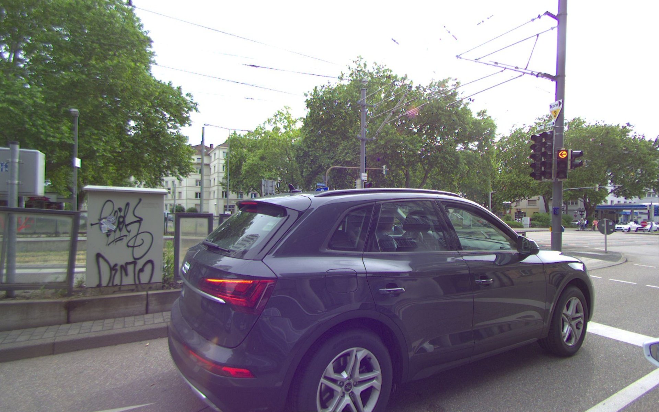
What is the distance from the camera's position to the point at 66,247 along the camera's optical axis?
3811 mm

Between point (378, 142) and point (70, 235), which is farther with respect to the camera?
point (378, 142)

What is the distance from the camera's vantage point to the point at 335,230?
7.96 ft

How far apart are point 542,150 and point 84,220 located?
1093cm

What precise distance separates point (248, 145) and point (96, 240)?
63.7 metres

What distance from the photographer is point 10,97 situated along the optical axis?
63.1 feet

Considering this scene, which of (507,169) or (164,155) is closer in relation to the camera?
(164,155)

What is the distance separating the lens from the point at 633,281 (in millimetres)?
7246

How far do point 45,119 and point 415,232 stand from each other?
27.4m

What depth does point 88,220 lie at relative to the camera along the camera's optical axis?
392 cm

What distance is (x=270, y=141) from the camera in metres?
59.3

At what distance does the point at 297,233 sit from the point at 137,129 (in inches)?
1434

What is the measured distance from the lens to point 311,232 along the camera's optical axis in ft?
7.16

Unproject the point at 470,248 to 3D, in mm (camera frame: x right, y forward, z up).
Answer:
(1151, 2806, -319)

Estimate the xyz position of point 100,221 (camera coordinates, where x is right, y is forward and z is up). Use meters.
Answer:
(-2.74, 3.99, -0.15)

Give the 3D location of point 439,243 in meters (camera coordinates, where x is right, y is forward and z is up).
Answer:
(0.88, 2.76, -0.27)

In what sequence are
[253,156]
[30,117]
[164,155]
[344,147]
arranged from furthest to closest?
[253,156] > [344,147] > [164,155] > [30,117]

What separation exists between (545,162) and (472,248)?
8.59 metres

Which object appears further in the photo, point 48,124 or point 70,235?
point 48,124

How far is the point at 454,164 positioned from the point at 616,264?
30079 mm

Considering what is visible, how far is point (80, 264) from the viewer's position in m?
3.87

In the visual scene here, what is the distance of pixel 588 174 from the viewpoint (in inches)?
2385

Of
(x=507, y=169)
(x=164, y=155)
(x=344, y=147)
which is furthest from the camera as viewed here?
(x=507, y=169)
